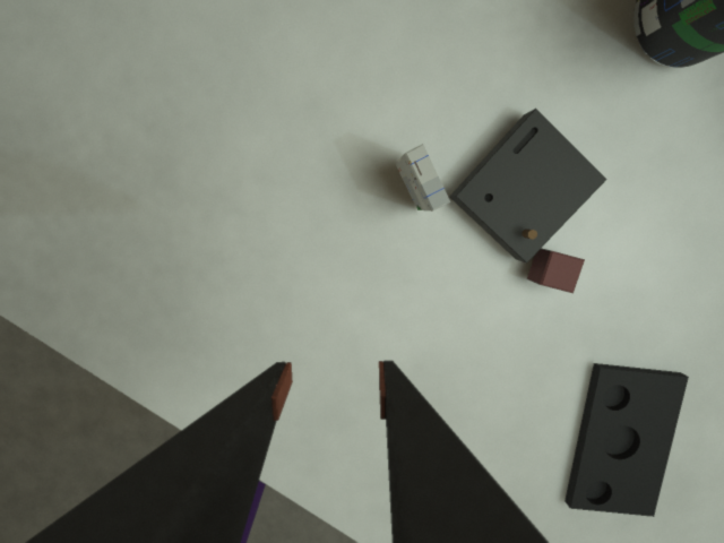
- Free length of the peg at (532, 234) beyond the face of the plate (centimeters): 1.0
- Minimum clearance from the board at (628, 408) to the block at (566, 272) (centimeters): 6.6
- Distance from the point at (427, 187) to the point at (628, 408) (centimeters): 23.3
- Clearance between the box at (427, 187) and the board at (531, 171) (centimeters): 1.3
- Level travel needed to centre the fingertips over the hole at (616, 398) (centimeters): 22.0
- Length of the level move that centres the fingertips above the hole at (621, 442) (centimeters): 24.4
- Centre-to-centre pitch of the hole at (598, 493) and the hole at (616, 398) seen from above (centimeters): 7.8
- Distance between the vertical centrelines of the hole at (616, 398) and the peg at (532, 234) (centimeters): 14.5
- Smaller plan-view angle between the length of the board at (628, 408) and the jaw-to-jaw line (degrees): 82
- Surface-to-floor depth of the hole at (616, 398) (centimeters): 0.7
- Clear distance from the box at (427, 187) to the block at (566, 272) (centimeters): 8.2
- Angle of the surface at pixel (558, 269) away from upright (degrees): 90
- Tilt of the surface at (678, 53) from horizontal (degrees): 90
